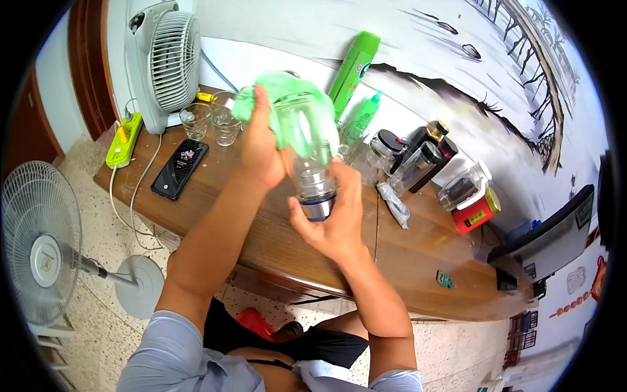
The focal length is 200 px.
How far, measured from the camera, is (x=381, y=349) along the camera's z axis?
286 mm

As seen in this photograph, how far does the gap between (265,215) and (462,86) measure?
645 millimetres

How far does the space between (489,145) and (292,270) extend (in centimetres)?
81.5

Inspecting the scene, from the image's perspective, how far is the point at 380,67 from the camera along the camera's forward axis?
0.437 meters

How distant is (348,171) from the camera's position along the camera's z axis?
272 mm

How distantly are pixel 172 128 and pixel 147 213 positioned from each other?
253mm

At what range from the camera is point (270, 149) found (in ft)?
0.862

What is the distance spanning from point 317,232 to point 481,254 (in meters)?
0.835

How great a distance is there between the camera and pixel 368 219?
0.491 m

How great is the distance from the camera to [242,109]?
0.858ft

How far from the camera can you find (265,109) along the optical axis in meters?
0.238

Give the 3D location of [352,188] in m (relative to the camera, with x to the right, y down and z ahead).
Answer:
(0.058, -0.016, 0.259)

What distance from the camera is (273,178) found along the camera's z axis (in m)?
0.288

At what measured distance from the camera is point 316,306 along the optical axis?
1116 mm

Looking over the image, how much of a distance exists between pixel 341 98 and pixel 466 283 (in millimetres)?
724

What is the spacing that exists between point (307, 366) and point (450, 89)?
875 millimetres

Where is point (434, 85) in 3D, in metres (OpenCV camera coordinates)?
(0.363, -0.331, 0.420)

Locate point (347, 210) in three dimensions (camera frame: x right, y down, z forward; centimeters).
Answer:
(5.2, 1.3, 26.2)
